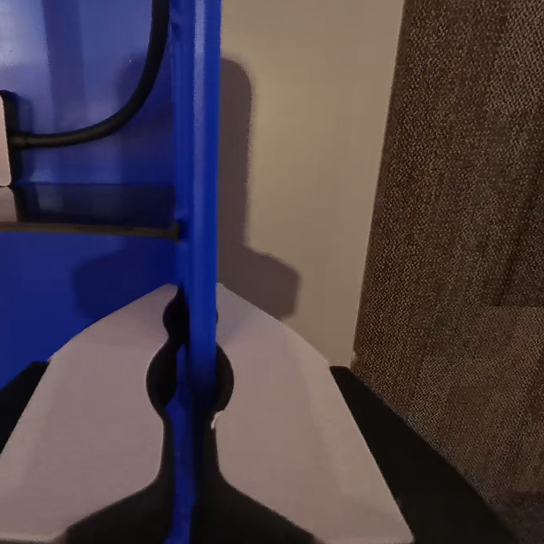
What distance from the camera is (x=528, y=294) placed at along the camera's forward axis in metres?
1.06

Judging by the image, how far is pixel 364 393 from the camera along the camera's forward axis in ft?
0.30

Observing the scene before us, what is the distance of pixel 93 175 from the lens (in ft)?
0.56

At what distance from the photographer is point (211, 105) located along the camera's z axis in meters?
0.08

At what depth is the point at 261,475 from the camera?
0.229 feet

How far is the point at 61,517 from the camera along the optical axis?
57 mm

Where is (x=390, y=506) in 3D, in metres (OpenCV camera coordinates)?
(0.016, 0.035, 0.069)

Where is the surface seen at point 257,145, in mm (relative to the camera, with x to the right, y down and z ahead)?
(-8, -46, 183)

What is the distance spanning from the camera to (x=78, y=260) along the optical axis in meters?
0.18

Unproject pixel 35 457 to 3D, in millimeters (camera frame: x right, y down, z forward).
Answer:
(-38, 30, 66)

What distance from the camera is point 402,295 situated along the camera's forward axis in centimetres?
102.9

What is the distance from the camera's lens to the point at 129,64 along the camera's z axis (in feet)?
0.54

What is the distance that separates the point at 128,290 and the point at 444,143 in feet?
2.85
